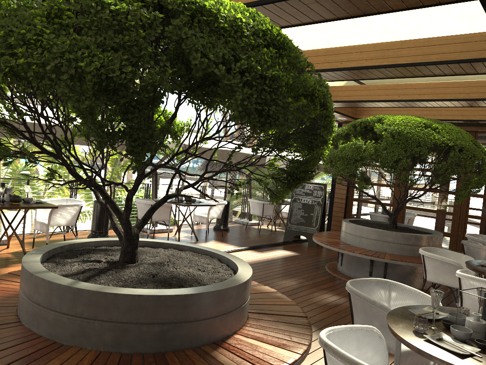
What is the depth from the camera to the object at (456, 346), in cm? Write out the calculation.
Opposite edges: (430, 335), (481, 357)
True size across the line of sight ≈ 30.3 cm
Size in the image = √((481 - 430)² + (357 - 335)²) = 56 px
Focal length ≈ 420 px
Distance from the camera = focal length · true size / size in the image = 420 · 30.3 / 56 = 227.2 cm
